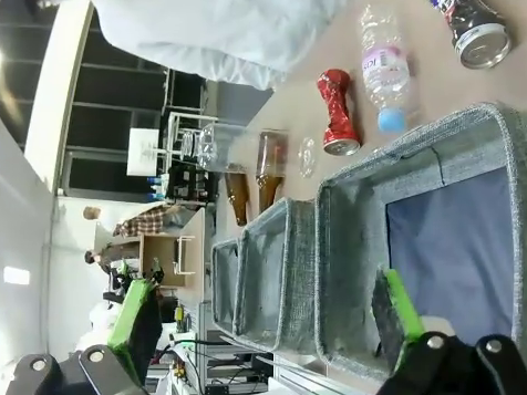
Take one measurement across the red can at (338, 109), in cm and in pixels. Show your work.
Physical size ~ 13.0 cm
Opposite edges: (334, 68), (343, 155)
Size in the image = sqrt((343 - 334)**2 + (155 - 68)**2) = 87 px
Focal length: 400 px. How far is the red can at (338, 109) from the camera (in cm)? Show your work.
Distance = focal length * physical size / size in the image = 400 * 13.0 / 87 = 59.8 cm
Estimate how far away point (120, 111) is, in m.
4.69
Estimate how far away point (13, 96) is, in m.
3.98
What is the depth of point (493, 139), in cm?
30.8
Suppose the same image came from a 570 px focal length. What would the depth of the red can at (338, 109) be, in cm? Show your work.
Distance = focal length * physical size / size in the image = 570 * 13.0 / 87 = 85.2 cm
